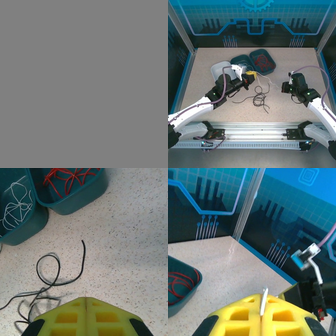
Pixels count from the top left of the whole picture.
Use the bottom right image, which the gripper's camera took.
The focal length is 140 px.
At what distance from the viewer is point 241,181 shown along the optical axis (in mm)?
710

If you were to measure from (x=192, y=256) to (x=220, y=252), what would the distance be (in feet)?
0.456

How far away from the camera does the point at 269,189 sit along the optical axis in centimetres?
72.8

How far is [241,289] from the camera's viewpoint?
1.759 feet

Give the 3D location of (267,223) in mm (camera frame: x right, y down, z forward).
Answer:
(92, -163, 778)

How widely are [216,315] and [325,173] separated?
69.4cm

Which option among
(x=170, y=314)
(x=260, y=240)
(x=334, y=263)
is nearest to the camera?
(x=170, y=314)

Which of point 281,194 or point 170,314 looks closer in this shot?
point 170,314

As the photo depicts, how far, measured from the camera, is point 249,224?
86.0cm

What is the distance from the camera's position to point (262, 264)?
0.739m

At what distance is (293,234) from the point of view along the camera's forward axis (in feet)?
2.289

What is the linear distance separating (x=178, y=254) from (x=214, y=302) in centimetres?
26.6

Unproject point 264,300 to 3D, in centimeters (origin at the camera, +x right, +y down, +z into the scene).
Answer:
(0.7, 2.7, 7.6)

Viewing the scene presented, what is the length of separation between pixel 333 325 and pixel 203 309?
52.7 cm

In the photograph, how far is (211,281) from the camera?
1.692 feet

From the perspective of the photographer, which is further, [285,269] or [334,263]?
[285,269]

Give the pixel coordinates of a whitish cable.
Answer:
(265, 295)

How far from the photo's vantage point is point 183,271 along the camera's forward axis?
458 mm
